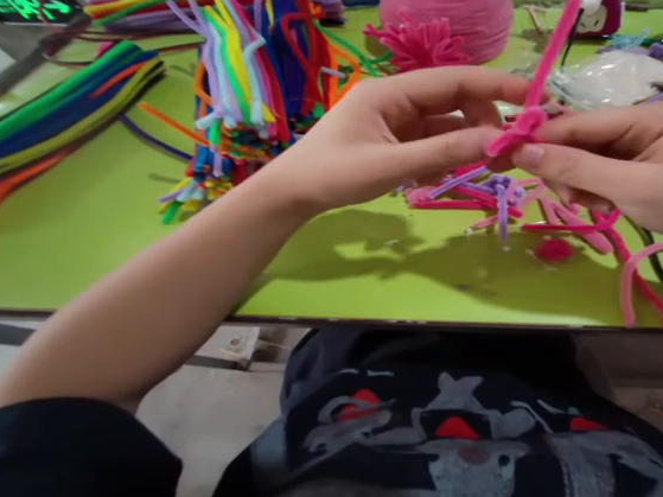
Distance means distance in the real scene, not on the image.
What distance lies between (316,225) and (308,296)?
0.081 m

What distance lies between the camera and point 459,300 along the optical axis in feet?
0.796

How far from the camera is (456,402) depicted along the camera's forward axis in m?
0.273

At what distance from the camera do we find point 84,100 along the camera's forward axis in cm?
43.8

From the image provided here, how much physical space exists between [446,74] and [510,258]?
0.165m

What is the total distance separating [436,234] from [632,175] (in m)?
0.161

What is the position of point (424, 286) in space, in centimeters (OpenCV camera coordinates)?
(6.5, 3.6, 25.6)

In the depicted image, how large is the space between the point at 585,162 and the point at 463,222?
14.5 cm

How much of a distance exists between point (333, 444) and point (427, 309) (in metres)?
0.115

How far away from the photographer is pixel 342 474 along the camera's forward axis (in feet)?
0.615

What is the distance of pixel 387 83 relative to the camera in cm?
16.9

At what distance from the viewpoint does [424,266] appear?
0.265m

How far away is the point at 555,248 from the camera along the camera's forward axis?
0.245m

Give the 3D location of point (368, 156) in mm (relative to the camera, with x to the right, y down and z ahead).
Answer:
(17, -55, 170)

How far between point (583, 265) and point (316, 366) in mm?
313

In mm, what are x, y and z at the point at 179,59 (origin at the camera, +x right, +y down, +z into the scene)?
(-176, -307, 525)

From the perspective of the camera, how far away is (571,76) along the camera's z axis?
0.343m

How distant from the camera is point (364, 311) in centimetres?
25.7
